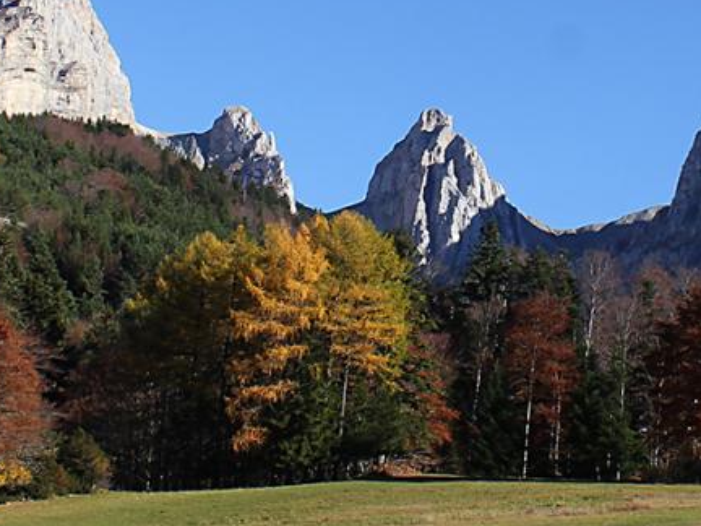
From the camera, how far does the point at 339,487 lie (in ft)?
189

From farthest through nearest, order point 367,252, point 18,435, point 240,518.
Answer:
point 367,252 > point 18,435 > point 240,518

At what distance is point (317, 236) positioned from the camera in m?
73.8

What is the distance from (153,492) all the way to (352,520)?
2033 centimetres

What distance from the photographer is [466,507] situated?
1893 inches

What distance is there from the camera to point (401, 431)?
227 ft

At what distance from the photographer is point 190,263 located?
7367 centimetres

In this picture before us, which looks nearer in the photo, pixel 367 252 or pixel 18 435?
pixel 18 435

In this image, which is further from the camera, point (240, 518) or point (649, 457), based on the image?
point (649, 457)

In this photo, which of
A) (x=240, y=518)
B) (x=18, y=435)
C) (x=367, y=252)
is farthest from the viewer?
(x=367, y=252)

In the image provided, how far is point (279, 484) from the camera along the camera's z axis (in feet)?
224

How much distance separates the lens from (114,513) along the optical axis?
52143mm

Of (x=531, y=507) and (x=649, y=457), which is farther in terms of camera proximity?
(x=649, y=457)

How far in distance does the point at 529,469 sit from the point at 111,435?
21.1m

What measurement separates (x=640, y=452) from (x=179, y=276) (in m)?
23.8

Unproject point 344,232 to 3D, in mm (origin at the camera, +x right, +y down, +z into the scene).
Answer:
(-309, -1494, 73483)

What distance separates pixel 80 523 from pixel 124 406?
25574 millimetres

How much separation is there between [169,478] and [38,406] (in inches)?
481

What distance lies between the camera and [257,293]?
67984 mm

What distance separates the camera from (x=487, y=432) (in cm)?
6955

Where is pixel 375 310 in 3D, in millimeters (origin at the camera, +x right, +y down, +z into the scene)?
(1180, 2297, 71437)

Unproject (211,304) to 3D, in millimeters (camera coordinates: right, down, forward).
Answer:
(-6708, 1992, 71164)

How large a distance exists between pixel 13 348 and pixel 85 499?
7.52m
